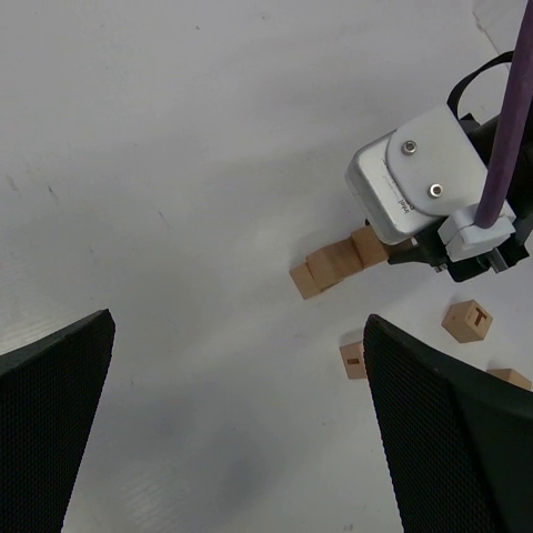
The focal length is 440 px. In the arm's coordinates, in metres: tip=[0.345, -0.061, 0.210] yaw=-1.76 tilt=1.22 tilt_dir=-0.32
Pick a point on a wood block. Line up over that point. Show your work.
Wood block: pixel (468, 321)
Where the gripper would land: (154, 369)
Error right in the image ≈ 0.294 m
Error up in the image ≈ 0.056 m
Image right, in the arm's axes = (cos(yaw), sin(yaw)) = (cos(-1.76), sin(-1.76)) = (-0.188, -0.982)
Image up, in the arm's axes = (-sin(yaw), cos(yaw)) = (0.982, -0.188)
Move = error right * image right + error up * image up = 0.294 * (-0.188, -0.982) + 0.056 * (0.982, -0.188) = (0.000, -0.299) m
New position = tip + move = (0.345, -0.061) + (0.000, -0.299) = (0.345, -0.360) m
Distance to move = sqrt(0.000^2 + (-0.299)^2) = 0.299 m
Lined up to begin with (within 0.02 m)? 0.299 >= 0.02, so no
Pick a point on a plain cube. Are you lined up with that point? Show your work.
Plain cube: pixel (302, 277)
Where the gripper would land: (154, 369)
Error right in the image ≈ 0.120 m
Error up in the image ≈ 0.083 m
Image right, in the arm's axes = (cos(yaw), sin(yaw)) = (cos(-1.76), sin(-1.76)) = (-0.188, -0.982)
Image up, in the arm's axes = (-sin(yaw), cos(yaw)) = (0.982, -0.188)
Move = error right * image right + error up * image up = 0.120 * (-0.188, -0.982) + 0.083 * (0.982, -0.188) = (0.059, -0.133) m
New position = tip + move = (0.345, -0.061) + (0.059, -0.133) = (0.404, -0.194) m
Distance to move = sqrt(0.059^2 + (-0.133)^2) = 0.145 m
Lined up (within 0.02 m)? 0.145 >= 0.02, so no
